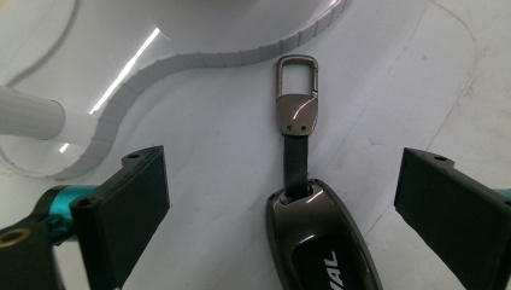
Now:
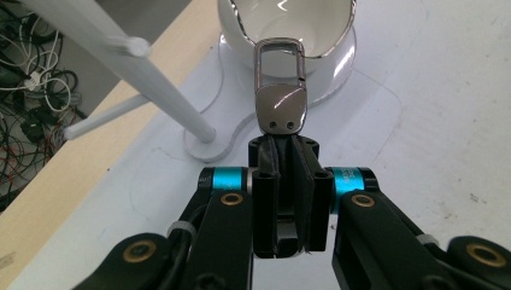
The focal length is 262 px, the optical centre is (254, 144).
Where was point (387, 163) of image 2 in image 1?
hidden
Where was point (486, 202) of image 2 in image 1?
out of view
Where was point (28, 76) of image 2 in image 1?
out of view
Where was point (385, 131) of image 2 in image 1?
[439, 104]
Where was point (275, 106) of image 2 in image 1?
moved
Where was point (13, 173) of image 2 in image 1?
out of view
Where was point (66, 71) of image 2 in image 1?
out of view
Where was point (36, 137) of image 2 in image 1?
out of view
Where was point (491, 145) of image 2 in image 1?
out of view
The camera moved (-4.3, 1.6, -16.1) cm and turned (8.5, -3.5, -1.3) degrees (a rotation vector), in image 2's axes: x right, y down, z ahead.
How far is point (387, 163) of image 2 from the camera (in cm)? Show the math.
Match in image 1: hidden, so can't triangulate
Depth by eye ≈ 27.9 cm
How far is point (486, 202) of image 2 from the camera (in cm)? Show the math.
Match in image 1: out of view, so can't triangulate
Depth by eye ≈ 25.8 cm
